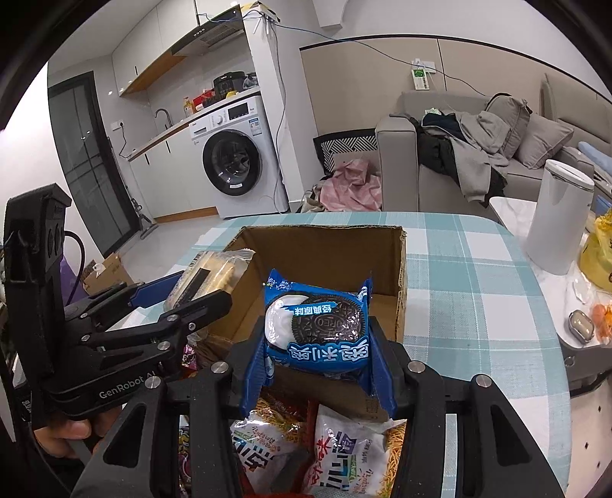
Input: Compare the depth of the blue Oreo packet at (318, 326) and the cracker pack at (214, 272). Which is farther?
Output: the cracker pack
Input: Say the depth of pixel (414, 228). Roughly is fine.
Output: 40 cm
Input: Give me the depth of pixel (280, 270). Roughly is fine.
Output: 31 cm
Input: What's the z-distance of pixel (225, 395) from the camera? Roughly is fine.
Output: 6 cm
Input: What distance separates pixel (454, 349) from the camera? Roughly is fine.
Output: 21 cm
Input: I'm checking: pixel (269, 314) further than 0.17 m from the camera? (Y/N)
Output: N
